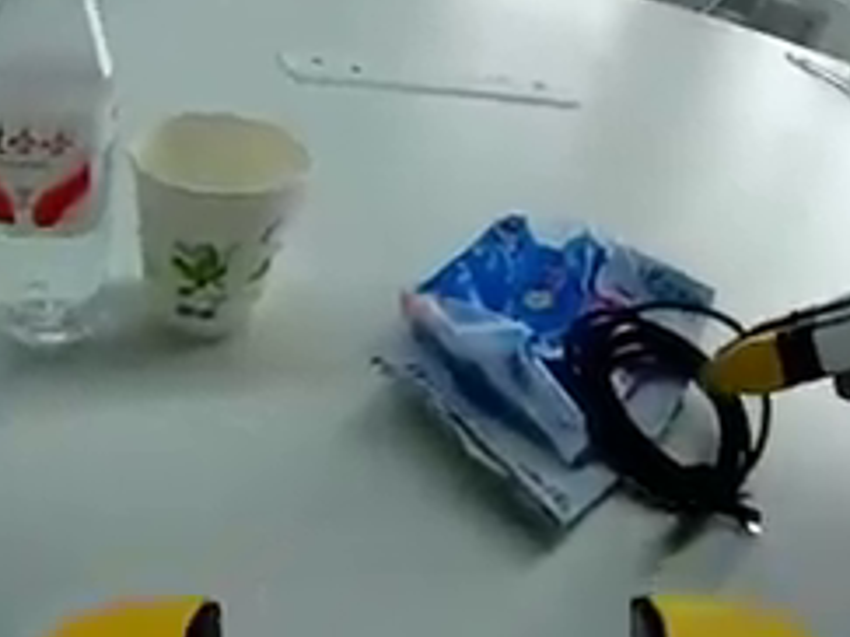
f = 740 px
For the paper cup at x=190, y=260, the width is 0.057 m.
Measured from the camera, the paper cup at x=190, y=260 is 0.281 m away.
The distance from the camera to the bottle at x=43, y=92 comes out to 0.215 m.
